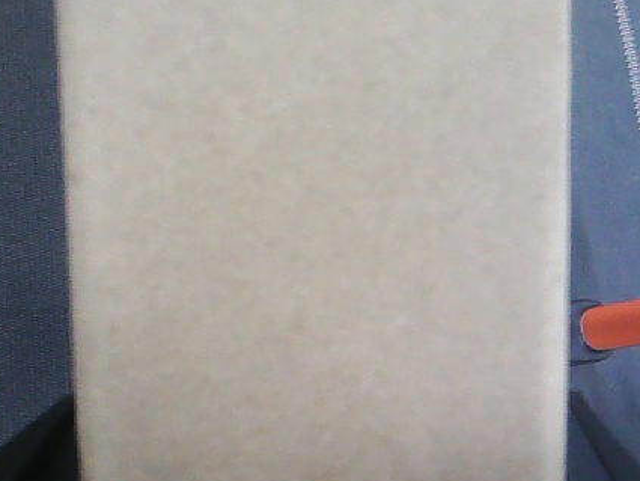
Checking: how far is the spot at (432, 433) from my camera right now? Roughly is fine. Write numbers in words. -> Seventy millimetres.
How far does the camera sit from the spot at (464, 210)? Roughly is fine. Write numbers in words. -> Sixty-eight millimetres.
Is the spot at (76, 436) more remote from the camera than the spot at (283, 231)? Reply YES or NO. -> YES.
